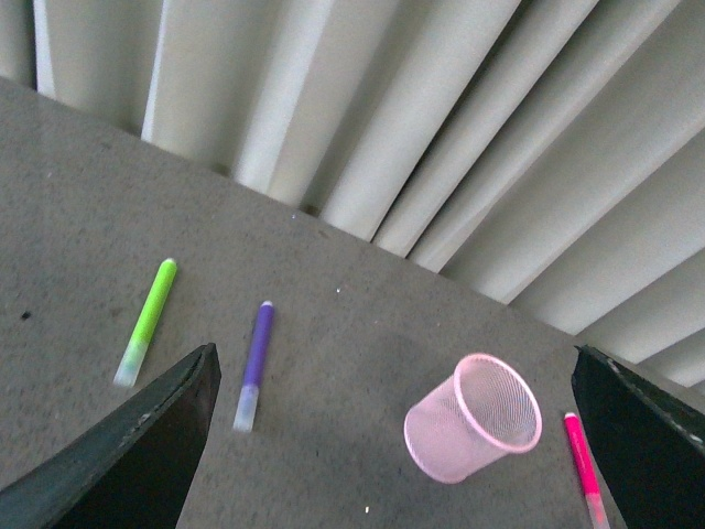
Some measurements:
How far past the fingertips, in the pointing direction, is the purple pen at pixel (243, 423) in mm?
Estimated 175 mm.
In the camera on the hand, the green marker at pixel (126, 377) is how much up or down from the gripper center line in mm?
175 mm down relative to the gripper axis.
Identify whether the green marker at pixel (126, 377) is left or right of the gripper in the image.
I'd say left.
